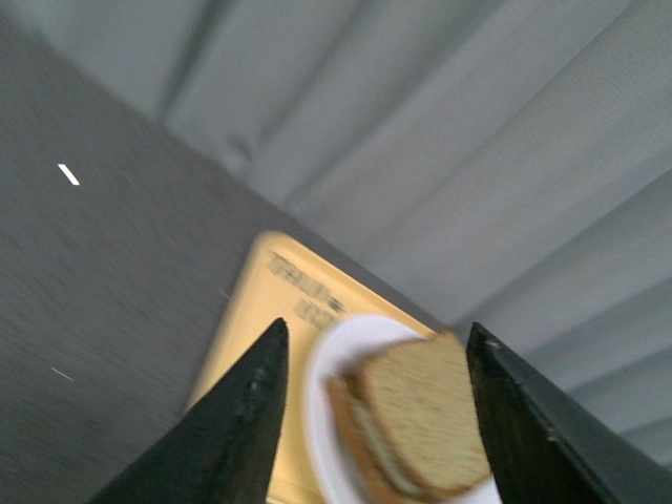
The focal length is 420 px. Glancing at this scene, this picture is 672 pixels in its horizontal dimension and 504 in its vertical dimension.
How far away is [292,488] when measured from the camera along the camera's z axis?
0.878 feet

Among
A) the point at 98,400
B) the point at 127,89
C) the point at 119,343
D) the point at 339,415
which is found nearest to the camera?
the point at 98,400

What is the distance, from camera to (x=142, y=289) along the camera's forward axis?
0.952ft

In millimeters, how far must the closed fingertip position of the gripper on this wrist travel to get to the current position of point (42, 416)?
200

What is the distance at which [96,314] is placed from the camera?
10.20 inches

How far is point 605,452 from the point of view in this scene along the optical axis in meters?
0.062

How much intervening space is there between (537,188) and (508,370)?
0.370 meters

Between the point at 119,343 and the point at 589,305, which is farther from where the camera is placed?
the point at 589,305

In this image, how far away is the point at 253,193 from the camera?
0.443 m

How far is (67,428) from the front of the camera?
213 mm

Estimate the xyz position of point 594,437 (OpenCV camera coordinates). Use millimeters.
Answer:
(40, 28, 64)

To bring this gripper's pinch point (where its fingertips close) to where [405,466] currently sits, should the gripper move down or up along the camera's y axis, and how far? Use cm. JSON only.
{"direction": "down", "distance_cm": 10.4}

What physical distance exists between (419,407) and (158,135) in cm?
33.4

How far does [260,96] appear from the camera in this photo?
37.7 centimetres

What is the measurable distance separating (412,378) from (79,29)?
406 millimetres

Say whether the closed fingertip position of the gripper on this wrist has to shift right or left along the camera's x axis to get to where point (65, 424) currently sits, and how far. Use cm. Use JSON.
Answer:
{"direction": "left", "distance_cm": 14.8}

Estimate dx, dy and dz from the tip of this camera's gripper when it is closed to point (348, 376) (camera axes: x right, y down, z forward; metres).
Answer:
(0.000, 0.064, 0.200)

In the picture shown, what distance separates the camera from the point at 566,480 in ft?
0.208

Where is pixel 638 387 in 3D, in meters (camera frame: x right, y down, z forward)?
(0.413, 0.177, 0.565)

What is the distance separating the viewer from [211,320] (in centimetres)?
31.2

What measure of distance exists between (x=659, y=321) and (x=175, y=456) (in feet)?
1.968

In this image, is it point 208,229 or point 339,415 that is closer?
point 339,415

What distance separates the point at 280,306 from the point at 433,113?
21.0 cm

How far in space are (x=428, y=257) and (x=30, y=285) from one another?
364 millimetres

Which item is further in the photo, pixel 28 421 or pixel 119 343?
pixel 119 343

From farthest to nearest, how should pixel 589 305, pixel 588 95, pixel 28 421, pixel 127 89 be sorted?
pixel 589 305 > pixel 127 89 > pixel 588 95 > pixel 28 421

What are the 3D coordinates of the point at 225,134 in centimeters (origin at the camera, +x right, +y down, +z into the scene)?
(-10.7, -11.9, 40.5)
